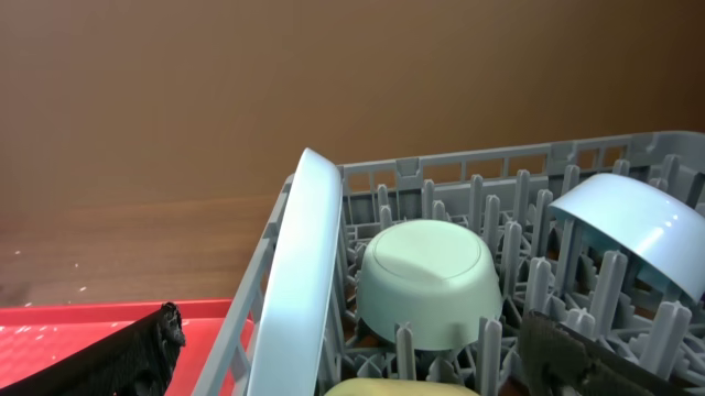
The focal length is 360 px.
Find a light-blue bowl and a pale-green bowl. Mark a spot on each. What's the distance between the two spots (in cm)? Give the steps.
Light-blue bowl: pixel (632, 227), depth: about 24.5 cm
Pale-green bowl: pixel (431, 281), depth: about 24.7 cm
Gap in the image plane: about 14.4 cm
Depth gap = 24.7 - 24.5 = 0.2 cm
Straight-line distance = sqrt(gap in the image plane^2 + depth gap^2) = sqrt(14.4^2 + 0.2^2) = 14.4 cm
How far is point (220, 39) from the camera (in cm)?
54.5
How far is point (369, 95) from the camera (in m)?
0.57
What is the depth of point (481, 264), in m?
0.26
